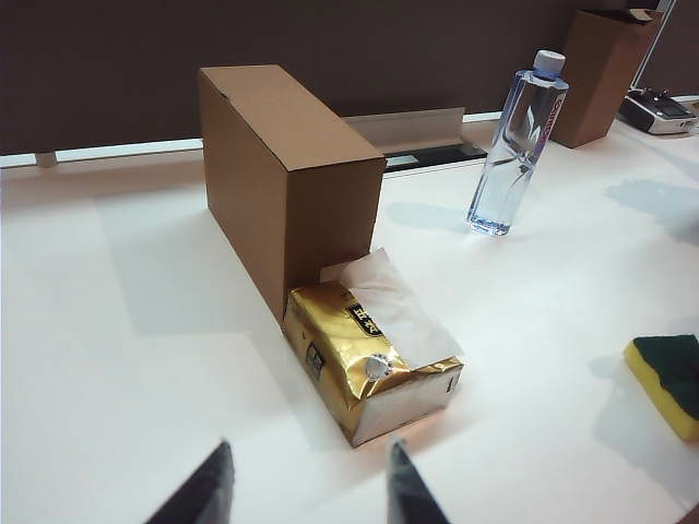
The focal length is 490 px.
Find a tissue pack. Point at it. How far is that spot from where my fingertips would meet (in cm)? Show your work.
Where the fingertips would meet: at (310, 462), depth ≈ 9.5 cm
Tissue pack: at (372, 392), depth ≈ 36.6 cm
Forward = object depth − fingertip depth = 36.6 − 9.5 = 27.1 cm
Right of the fingertips ≈ 2.0 cm
Down from the fingertips ≈ 5.8 cm
Distance = √(forward² + right² + down²) = √(27.1² + 2.0² + 5.8²) = 27.8 cm
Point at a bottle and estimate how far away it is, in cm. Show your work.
Position in the image: (537, 93)
Edge pixels: (483, 233), (553, 51)
Span in pixels = √((553 − 483)² + (233 − 51)²) = 195 px
Real span ≈ 23.4 cm
Distance from the camera = focal length × real span ÷ span in pixels = 490 × 23.4 ÷ 195 = 58.8 cm
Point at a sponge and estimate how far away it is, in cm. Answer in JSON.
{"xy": [663, 362], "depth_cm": 48.3}
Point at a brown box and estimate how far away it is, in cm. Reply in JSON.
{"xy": [295, 179], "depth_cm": 38.3}
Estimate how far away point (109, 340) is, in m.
0.44
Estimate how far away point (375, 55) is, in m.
0.78
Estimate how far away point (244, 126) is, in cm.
43.8
